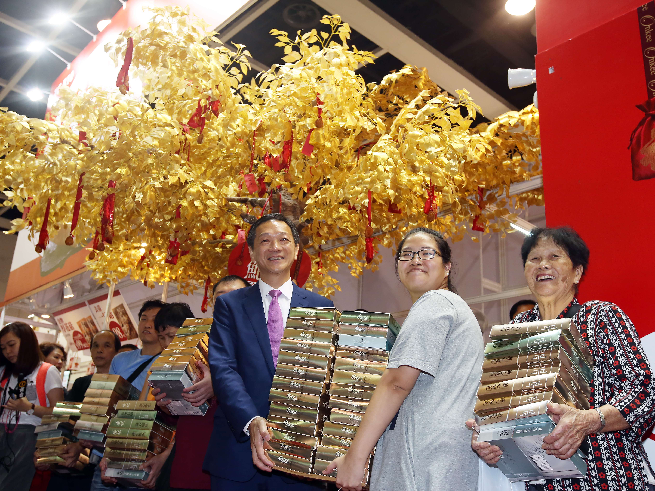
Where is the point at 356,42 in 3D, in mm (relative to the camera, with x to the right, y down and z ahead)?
(316, -2245, 6255)

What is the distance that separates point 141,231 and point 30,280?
5.94 m

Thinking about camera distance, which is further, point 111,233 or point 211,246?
point 211,246

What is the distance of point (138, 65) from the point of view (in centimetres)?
346

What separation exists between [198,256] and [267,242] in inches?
80.4

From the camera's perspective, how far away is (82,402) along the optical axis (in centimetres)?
323

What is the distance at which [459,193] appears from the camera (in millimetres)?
3744

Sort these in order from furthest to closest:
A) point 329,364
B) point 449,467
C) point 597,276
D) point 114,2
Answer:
point 114,2, point 597,276, point 329,364, point 449,467

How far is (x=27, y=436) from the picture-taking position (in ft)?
12.2

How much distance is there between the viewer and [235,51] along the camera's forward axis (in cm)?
686

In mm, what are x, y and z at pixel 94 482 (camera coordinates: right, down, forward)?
(-1192, 1215, 2883)

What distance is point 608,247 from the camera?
7.61ft

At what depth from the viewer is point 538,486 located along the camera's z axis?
1.61m

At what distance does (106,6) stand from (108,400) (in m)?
6.03

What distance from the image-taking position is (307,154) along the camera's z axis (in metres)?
3.02

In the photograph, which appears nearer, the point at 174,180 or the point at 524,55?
the point at 174,180

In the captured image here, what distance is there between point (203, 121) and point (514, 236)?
4.97 m

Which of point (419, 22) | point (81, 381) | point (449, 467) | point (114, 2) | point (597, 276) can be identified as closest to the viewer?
point (449, 467)

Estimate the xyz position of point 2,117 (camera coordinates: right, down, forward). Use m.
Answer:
(-2.01, -0.79, 3.46)

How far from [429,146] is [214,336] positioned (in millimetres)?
1541

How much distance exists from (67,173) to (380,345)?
2.42 metres

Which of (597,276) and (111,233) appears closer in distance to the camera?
(597,276)

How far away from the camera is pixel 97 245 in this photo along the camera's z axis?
3.45 meters
